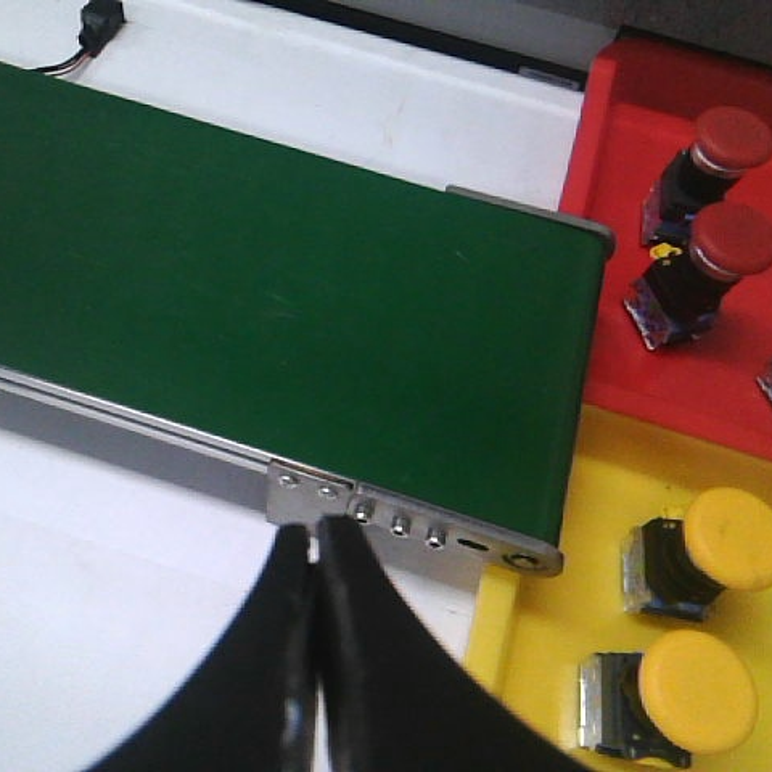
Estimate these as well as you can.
**Should a hand pushing the red button at pixel column 735, row 140 toward the gripper rest on its left side, camera's view?**
no

**To slide the yellow tray at pixel column 639, row 473 away from the centre of the photo, which side of it should you push on, right or left?**
left

**Panning which way, right or left, would carry the yellow tray at pixel column 639, row 473 out of view before it ever reaches the centre?**
left

